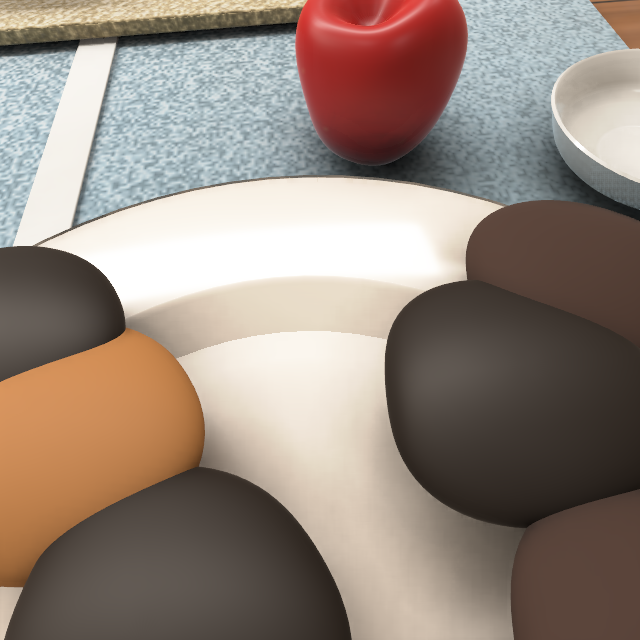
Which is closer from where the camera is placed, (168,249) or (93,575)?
(93,575)

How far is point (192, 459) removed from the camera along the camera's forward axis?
0.489ft

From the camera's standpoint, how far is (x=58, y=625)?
11.5cm

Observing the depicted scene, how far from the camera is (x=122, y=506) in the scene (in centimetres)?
13.6

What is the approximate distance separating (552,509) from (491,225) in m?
0.108

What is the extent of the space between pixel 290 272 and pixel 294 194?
0.047 metres

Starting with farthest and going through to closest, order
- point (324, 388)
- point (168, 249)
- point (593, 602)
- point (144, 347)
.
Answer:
point (168, 249) > point (324, 388) > point (144, 347) > point (593, 602)

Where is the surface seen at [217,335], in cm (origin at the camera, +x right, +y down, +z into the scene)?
(-4.7, 0.7, 22.1)

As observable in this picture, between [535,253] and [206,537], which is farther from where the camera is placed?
[535,253]

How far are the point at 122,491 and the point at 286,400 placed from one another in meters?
0.082

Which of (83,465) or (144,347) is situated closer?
(83,465)

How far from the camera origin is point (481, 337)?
0.154m

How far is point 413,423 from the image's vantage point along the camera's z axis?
14.8 centimetres

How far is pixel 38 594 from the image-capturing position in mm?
122

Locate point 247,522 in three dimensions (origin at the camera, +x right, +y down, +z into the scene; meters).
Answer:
(-0.020, 0.055, 0.132)

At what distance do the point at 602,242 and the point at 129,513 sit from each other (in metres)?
0.179

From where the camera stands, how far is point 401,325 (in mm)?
169

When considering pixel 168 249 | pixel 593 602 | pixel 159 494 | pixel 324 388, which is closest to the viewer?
pixel 593 602

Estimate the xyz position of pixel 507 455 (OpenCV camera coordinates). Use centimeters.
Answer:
(5.3, 3.8, 13.7)

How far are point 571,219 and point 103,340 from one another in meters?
0.178

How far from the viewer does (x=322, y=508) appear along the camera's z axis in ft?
0.605

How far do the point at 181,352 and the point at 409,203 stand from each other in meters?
0.133

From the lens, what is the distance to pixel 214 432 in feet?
0.658
